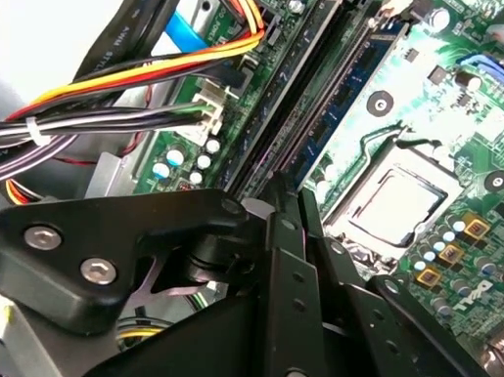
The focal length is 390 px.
**Question:** Starting at the middle of the photo, does the path to the square silver processor head away from or towards the right border?
[A] towards [B] away from
**Answer:** [A]

**Question:** Is the horizontal gap from the square silver processor to the left edge bigger than half the image width?
[A] no [B] yes
**Answer:** [B]

